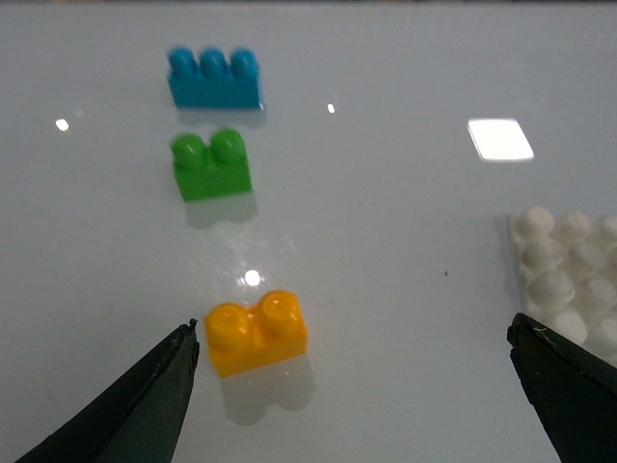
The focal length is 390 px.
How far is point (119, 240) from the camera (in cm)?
33.0
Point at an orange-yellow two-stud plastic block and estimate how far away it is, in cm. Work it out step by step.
Position in the image: (255, 333)
Edges: (208, 345), (303, 318)
Span in the image = sqrt((303 - 208)**2 + (345 - 318)**2) = 99 px
Real span ~ 5.9 cm
Depth = focal length * real span / span in the image = 390 * 5.9 / 99 = 23.2 cm
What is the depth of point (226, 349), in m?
0.23
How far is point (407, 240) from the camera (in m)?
0.34
